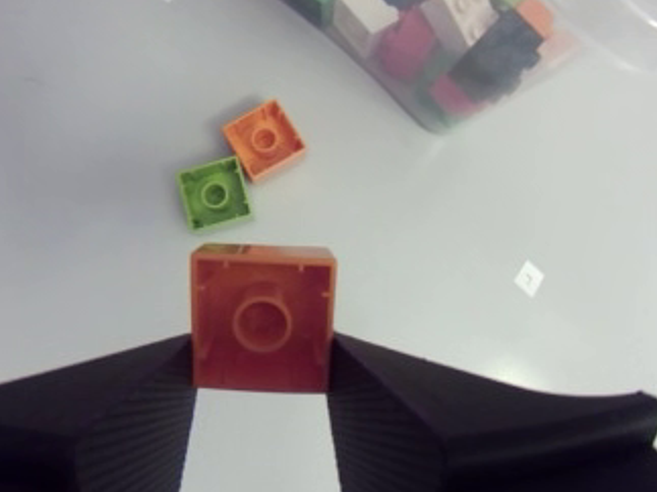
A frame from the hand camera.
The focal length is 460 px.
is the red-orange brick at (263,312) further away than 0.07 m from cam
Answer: yes
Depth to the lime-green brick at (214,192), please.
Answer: 0.227 m
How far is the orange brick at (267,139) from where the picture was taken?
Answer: 0.232 m
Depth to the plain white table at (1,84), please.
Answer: 0.235 m
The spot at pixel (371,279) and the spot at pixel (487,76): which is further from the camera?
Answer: the spot at pixel (371,279)
